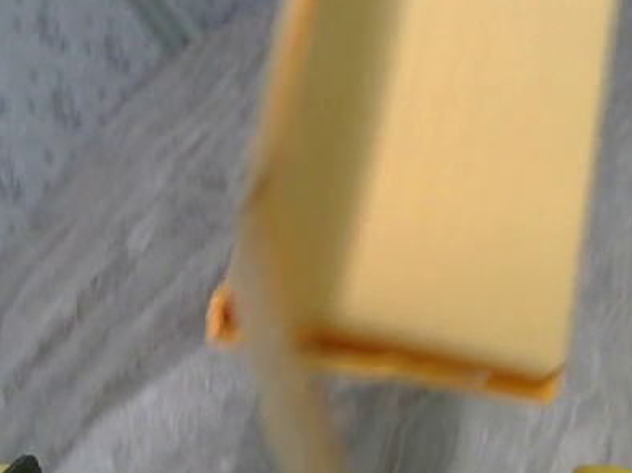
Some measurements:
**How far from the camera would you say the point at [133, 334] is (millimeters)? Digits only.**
333

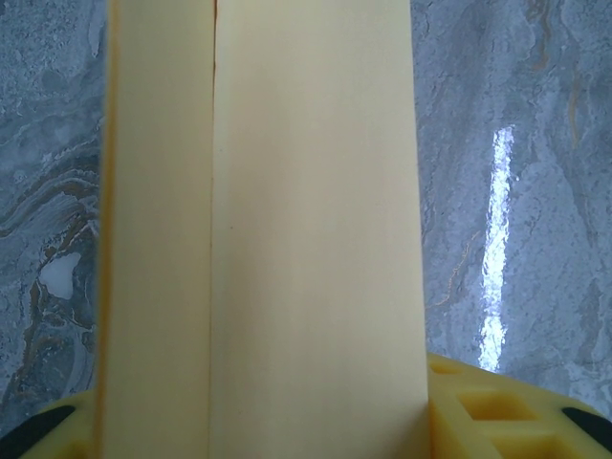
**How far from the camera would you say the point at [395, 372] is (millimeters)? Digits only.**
65

